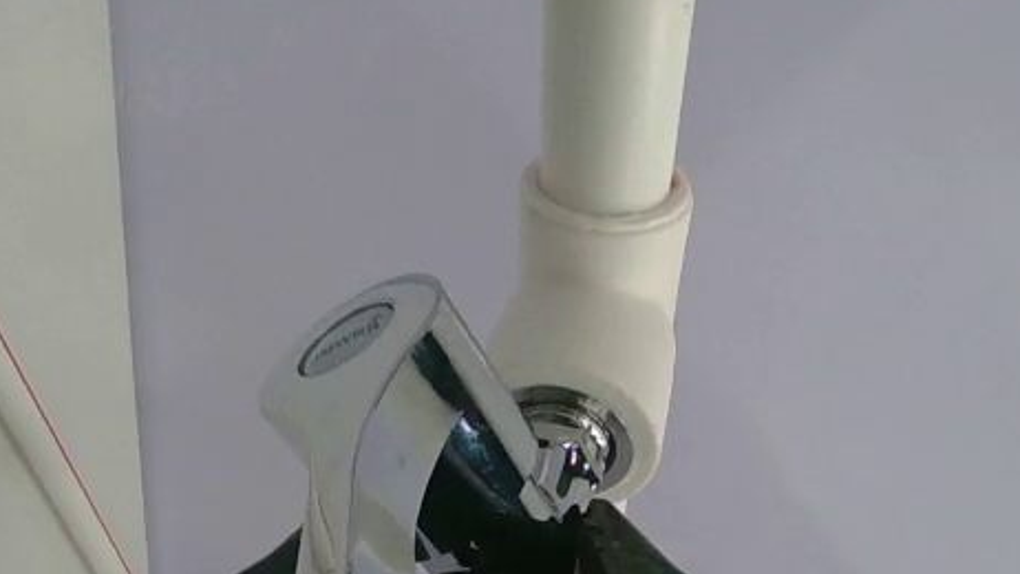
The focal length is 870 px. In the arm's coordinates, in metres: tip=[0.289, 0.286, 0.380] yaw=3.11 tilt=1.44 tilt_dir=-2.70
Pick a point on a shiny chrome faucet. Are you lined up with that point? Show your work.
Shiny chrome faucet: at (453, 486)
Going straight down, the gripper lands at: (472, 503)
Error right in the image: about -0.028 m
Error up in the image: about 0.019 m
Image right, in the arm's axes = (cos(yaw), sin(yaw)) = (cos(3.11), sin(3.11)) = (-1.000, 0.032)
Image up, in the arm's axes = (-sin(yaw), cos(yaw)) = (-0.032, -1.000)
Move = error right * image right + error up * image up = -0.028 * (-1.000, 0.032) + 0.019 * (-0.032, -1.000) = (0.027, -0.020) m
New position = tip + move = (0.289, 0.286) + (0.027, -0.020) = (0.316, 0.266) m
Distance to move = sqrt(0.027^2 + (-0.020)^2) = 0.034 m
Lined up (within 0.02 m)? 0.034 >= 0.02, so no
